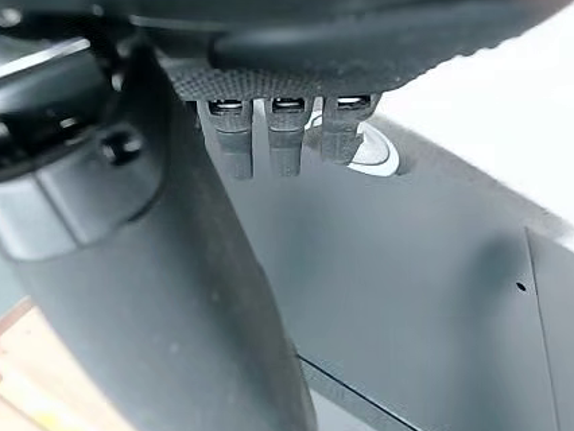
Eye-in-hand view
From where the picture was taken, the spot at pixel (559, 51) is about 495 mm away.
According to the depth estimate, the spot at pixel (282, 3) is 51 mm from the camera.
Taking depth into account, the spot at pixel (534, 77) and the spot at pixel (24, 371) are 599 mm apart.
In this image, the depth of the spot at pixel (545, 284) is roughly 516 mm.
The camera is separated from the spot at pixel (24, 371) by 270 mm.
